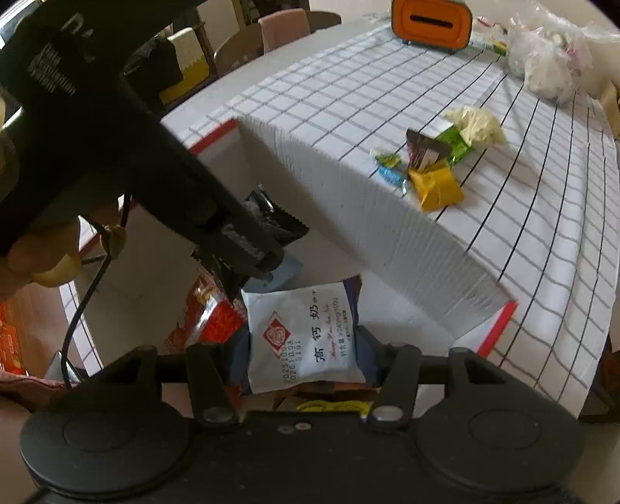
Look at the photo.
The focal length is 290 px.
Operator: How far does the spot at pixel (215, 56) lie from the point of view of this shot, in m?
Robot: 0.58 m.
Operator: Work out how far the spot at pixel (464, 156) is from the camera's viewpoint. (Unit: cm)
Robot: 32 cm.
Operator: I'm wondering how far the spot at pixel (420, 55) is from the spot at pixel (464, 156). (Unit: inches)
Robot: 14 in.
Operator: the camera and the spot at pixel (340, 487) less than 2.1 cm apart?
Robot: No.
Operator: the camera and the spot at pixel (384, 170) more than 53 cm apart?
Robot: No.
